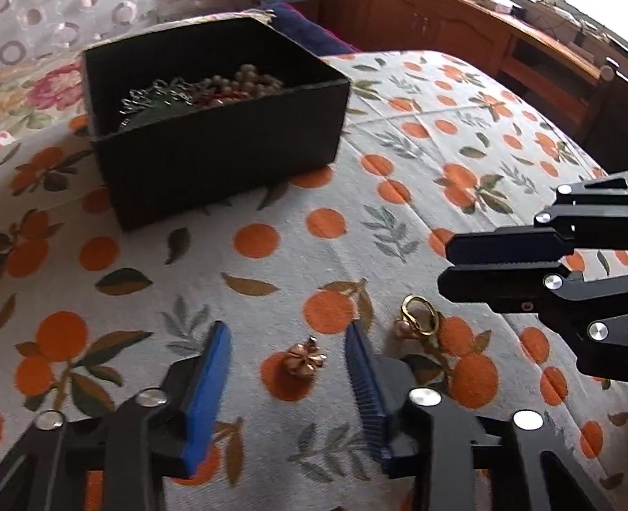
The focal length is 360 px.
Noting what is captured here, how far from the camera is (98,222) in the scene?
0.522 ft

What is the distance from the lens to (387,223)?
0.186 meters

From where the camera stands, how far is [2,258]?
0.135m

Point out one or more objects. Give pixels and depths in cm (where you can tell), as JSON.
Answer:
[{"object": "gold ring", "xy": [418, 317]}, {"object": "black box", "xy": [220, 160], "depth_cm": 15.7}, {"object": "small rose-gold flower charm", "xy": [301, 360], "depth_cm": 13.1}, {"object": "orange-print cloth", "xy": [231, 252], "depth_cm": 16.1}]

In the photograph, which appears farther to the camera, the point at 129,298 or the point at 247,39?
the point at 247,39

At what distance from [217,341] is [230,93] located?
15.8cm

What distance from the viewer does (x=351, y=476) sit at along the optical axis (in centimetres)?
11.1

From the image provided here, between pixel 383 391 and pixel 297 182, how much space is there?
0.136m

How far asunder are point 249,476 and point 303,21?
4.397 ft

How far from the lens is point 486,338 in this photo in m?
0.152

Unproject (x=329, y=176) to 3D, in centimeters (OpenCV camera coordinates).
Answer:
(0.9, -4.5, 20.2)

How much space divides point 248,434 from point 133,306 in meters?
0.072

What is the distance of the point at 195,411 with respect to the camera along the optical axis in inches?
2.98

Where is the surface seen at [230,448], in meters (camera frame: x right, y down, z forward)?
(-0.029, 0.069, 0.111)

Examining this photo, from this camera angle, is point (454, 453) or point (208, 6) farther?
point (208, 6)

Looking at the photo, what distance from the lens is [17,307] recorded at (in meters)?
0.123

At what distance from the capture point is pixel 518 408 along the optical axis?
0.132m

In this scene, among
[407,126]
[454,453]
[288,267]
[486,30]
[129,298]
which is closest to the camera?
[454,453]
